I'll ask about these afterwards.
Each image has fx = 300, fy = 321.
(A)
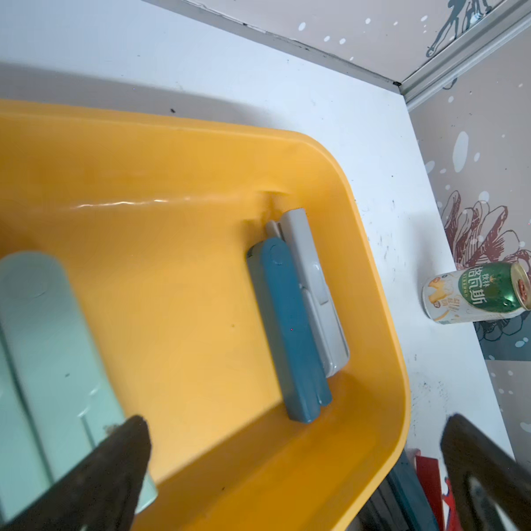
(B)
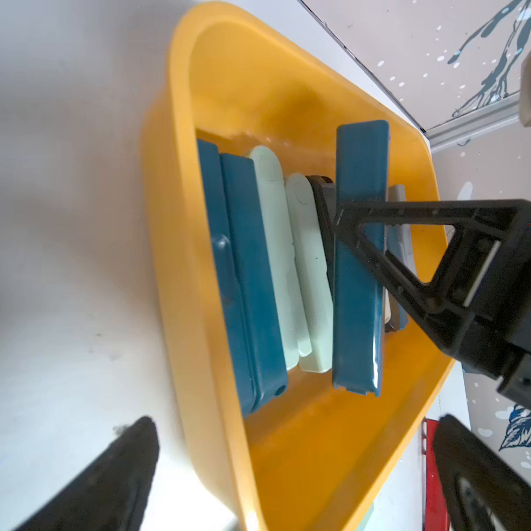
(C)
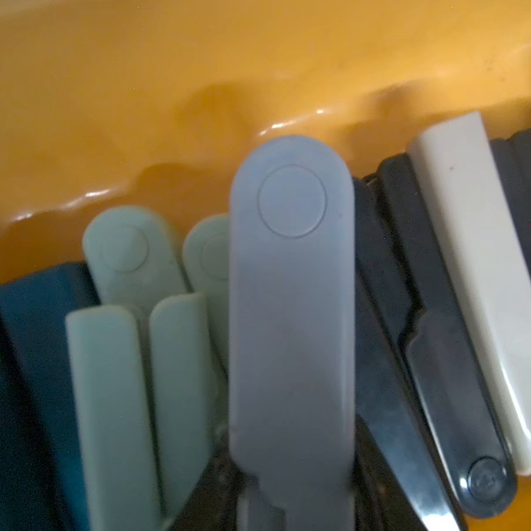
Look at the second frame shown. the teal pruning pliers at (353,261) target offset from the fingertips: 32 mm right; 14 mm up; 81 mm forward.
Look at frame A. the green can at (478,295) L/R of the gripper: Right.
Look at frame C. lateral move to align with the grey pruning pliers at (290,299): 1 mm left.
